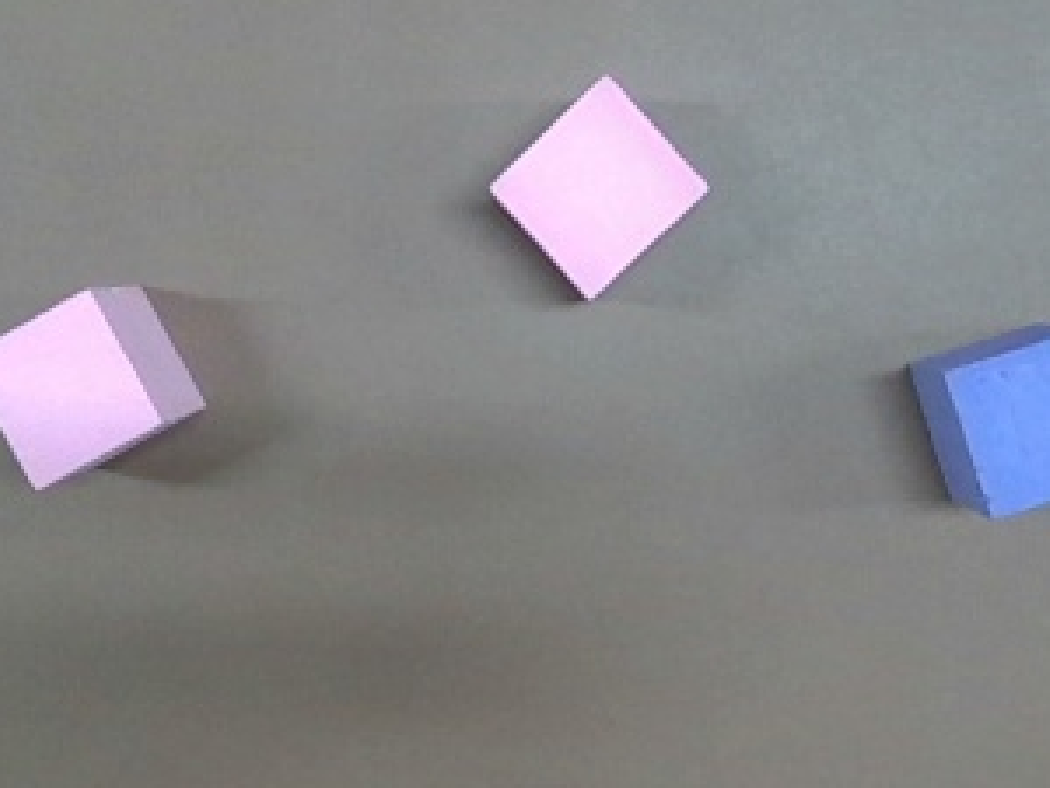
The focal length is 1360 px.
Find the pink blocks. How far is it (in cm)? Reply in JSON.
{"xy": [82, 390], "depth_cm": 52.1}
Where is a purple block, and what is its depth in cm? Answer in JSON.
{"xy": [1027, 418], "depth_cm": 51.5}
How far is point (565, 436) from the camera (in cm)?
58.0
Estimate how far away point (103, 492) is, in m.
0.590
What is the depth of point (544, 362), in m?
0.577
